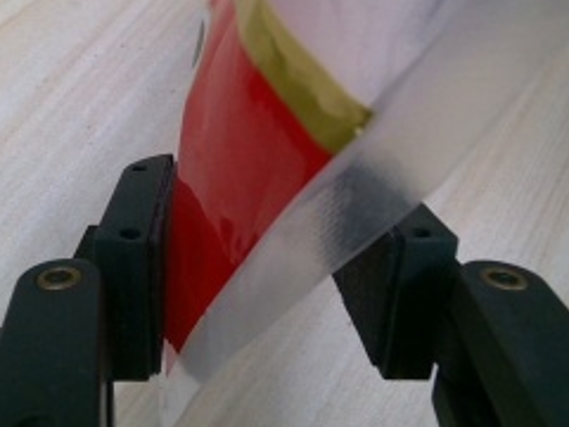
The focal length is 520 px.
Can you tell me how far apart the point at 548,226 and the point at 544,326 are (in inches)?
4.37

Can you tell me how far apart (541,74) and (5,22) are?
0.183m

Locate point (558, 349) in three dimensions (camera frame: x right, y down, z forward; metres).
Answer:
(0.032, 0.016, 0.065)

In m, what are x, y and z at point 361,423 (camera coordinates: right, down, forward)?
(0.019, 0.053, 0.136)

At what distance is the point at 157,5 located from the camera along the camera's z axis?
167 mm

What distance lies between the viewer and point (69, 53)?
15.3cm

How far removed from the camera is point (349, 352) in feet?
0.465

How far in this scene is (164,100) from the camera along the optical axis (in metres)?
0.155

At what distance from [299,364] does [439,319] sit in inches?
2.37

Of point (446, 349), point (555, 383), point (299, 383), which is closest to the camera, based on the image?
point (555, 383)

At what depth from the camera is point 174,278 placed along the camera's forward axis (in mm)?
87

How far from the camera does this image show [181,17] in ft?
0.548

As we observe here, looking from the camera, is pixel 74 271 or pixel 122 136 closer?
pixel 74 271

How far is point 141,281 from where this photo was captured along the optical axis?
76 mm

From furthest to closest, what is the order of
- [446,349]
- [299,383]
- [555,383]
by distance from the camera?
[299,383] → [446,349] → [555,383]

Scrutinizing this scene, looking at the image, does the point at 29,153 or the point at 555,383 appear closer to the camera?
the point at 555,383

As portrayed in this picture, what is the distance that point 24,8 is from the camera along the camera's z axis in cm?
15.5

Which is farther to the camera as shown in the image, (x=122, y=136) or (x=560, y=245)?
(x=560, y=245)

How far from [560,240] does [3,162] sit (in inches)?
6.61

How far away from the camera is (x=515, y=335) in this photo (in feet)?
0.222

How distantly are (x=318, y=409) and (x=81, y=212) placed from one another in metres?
0.082

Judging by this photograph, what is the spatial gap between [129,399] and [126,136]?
0.073 m

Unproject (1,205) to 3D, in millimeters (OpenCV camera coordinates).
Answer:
(-78, -2, 133)
